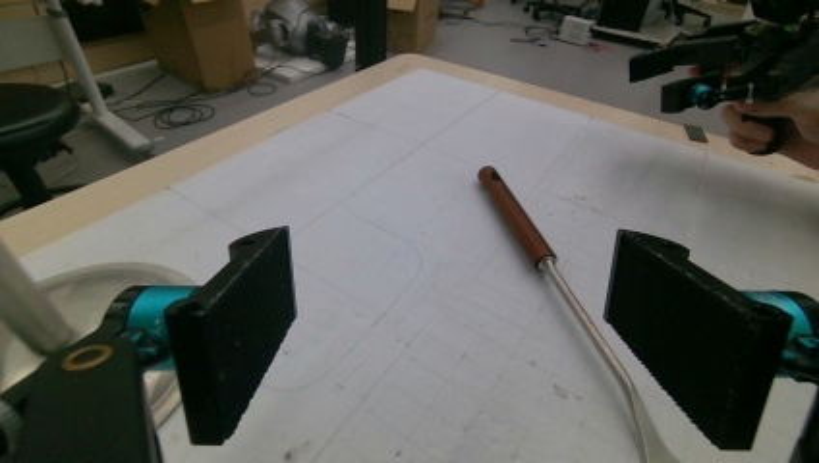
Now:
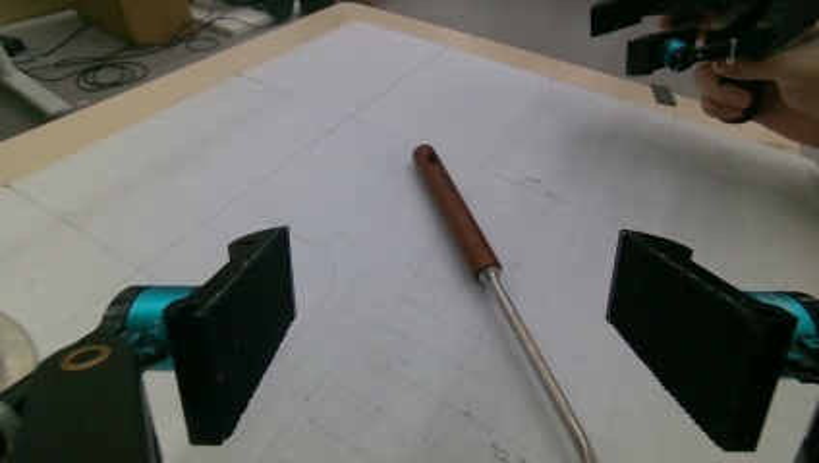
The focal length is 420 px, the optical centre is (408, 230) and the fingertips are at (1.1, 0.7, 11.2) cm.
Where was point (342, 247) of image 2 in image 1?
[425, 241]
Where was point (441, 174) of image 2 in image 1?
[503, 188]
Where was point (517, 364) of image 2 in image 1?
[571, 332]
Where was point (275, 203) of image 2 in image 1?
[369, 207]
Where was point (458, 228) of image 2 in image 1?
[519, 229]
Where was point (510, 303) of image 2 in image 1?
[565, 284]
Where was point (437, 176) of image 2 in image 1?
[500, 190]
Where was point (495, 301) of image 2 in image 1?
[552, 283]
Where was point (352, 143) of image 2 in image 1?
[426, 165]
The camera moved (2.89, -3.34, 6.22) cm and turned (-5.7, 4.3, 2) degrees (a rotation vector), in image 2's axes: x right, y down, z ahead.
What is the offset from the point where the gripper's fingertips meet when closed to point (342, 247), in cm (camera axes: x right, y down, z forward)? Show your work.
In image 1: (425, 241)
Lens distortion: small
Corrected for the turn = (425, 241) rotated by (5.7, -4.3, -2) degrees = (393, 199)
Disparity in x = 393 - 342 = 51 px
Pixels from centre = 393 - 408 = -15 px
Depth = (focal length * move right - pixels from centre * move ahead) / disparity = (420 * 2.89 - (-15) * 6.22) / 51 = (1213.8 - (-93.3)) / 51 = 1307.1 / 51 = 25.6 cm
Right of the camera = (x - centre x) * depth / focal length = (342 - 408) * 25.6 / 420 = -4.0 cm
Down from the camera = (y - centre y) * depth / focal length = (247 - 230) * 25.6 / 420 = 1.0 cm
From the fingertips = (right, down, depth) - fingertips = (-4.0, 1.0, 25.6) - (1.1, 0.7, 11.2) = (-5.1, 0.3, 14.4) cm
Would the fingertips close on that exact spot? no
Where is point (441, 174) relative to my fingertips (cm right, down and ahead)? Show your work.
In image 1: (503, 188)
Lens distortion: small
Corrected for the turn = (503, 188) rotated by (5.7, -4.3, -2) degrees = (469, 143)
Disparity in y = 143 - 174 = -31 px
Pixels from centre = 143 - 230 = -87 px
Depth = (focal length * move down - pixels from centre * move ahead) / disparity = (420 * (-3.34) - (-87) * 6.22) / (-31) = (-1402.8 - (-541.14)) / (-31) = -861.66 / (-31) = 27.8 cm
Right of the camera = (x - centre x) * depth / focal length = (441 - 408) * 27.8 / 420 = 2.2 cm
Down from the camera = (y - centre y) * depth / focal length = (174 - 230) * 27.8 / 420 = -3.7 cm
From the fingertips = (right, down, depth) - fingertips = (2.2, -3.7, 27.8) - (1.1, 0.7, 11.2) = (1.1, -4.4, 16.6) cm
Would the fingertips close on that exact spot? no
